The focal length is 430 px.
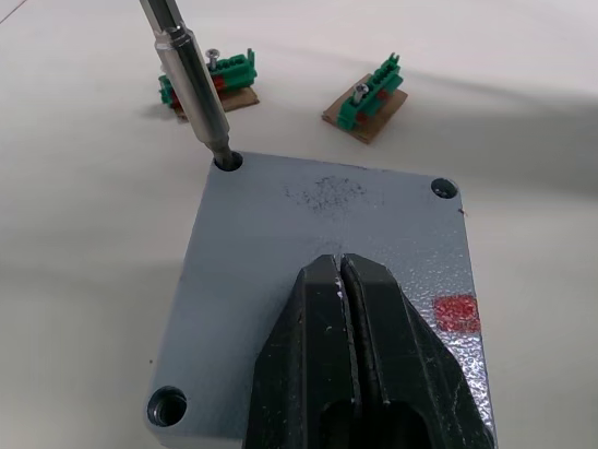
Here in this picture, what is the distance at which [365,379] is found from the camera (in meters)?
0.06

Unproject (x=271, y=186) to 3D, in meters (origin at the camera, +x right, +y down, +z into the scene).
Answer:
(-0.008, -0.011, 0.119)

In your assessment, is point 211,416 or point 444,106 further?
point 444,106

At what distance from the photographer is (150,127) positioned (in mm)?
206

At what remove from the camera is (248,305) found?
98 millimetres

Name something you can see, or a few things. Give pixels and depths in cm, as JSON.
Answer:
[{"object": "grey lid", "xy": [332, 241], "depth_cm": 11.0}]

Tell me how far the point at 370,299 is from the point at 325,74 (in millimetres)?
194

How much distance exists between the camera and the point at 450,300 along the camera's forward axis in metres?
0.10

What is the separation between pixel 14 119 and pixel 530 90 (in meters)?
0.28

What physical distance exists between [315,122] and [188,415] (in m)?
0.17

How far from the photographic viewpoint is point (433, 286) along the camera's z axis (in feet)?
0.34

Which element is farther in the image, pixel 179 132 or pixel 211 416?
pixel 179 132

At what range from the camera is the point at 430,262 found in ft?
0.36

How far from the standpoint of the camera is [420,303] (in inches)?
4.01

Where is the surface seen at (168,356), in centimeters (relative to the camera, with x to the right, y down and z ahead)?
(-2.8, 2.8, 9.0)

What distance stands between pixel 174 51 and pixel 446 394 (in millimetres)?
93

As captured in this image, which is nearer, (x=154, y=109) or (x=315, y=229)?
(x=315, y=229)

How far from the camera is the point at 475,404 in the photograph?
6.1 centimetres
